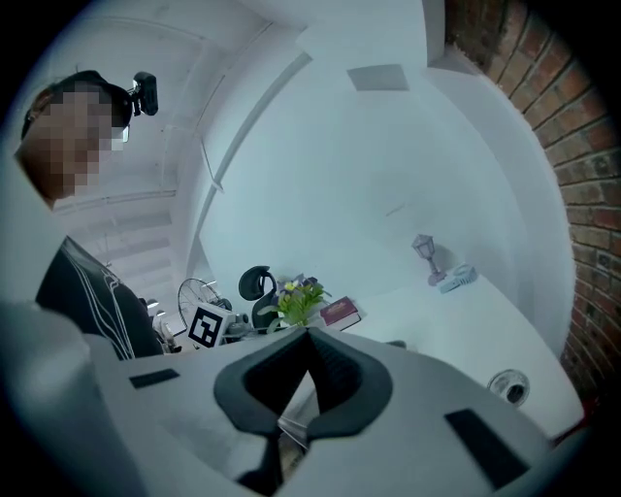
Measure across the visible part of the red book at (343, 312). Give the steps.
Actual size ~ 12.9 cm
Edge pixels: (325, 322), (355, 307)
Size in pixels = sqrt((355 - 325)**2 + (322 - 307)**2) = 34 px
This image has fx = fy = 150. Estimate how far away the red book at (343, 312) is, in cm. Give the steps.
Depth = focal length * actual size / size in pixels = 150 * 12.9 / 34 = 56.9 cm
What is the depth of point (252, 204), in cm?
95.4
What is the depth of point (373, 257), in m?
0.607
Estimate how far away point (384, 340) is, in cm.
33.7
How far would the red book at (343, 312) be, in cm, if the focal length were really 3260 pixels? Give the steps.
Depth = focal length * actual size / size in pixels = 3260 * 12.9 / 34 = 1236.9 cm
